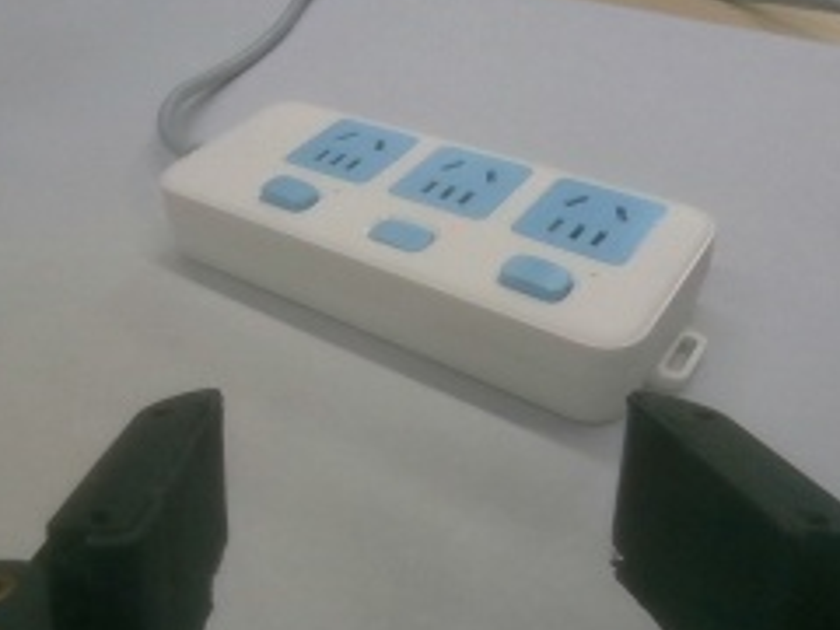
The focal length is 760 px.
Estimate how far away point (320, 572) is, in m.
0.178
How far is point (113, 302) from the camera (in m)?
0.254
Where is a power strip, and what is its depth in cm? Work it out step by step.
Position in the image: (439, 250)
Edge pixels: (161, 182), (680, 326)
Size in pixels = sqrt((680 - 161)^2 + (326 - 182)^2) = 539 px
True size: about 16.5 cm
Depth = focal length * true size / size in pixels = 760 * 16.5 / 539 = 23.3 cm
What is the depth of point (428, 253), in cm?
21.1
